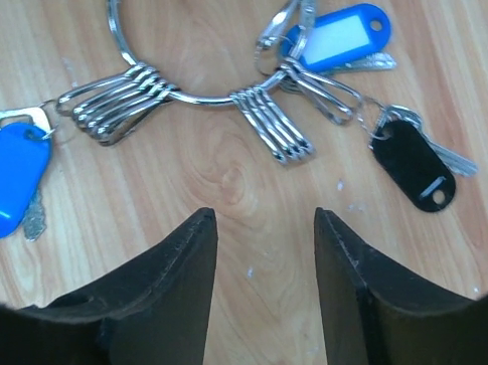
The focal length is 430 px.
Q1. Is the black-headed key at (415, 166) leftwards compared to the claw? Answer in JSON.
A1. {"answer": false}

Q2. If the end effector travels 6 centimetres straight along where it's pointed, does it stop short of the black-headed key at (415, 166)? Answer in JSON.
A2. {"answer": false}

